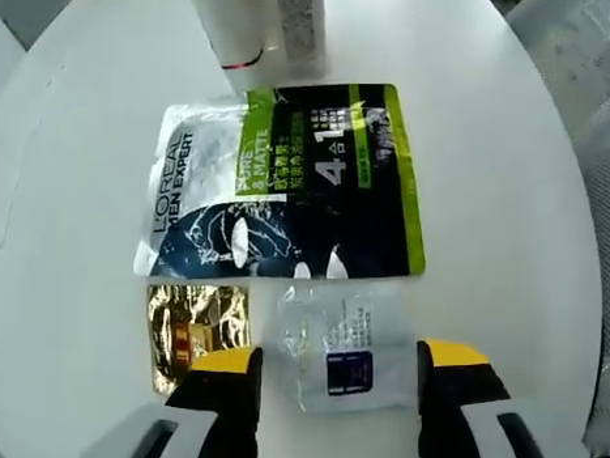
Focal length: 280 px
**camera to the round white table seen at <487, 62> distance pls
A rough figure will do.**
Around 0.16 m

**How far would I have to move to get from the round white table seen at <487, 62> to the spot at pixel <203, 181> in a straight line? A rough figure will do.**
Around 0.24 m

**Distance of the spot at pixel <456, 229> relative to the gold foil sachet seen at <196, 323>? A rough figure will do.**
Around 0.15 m

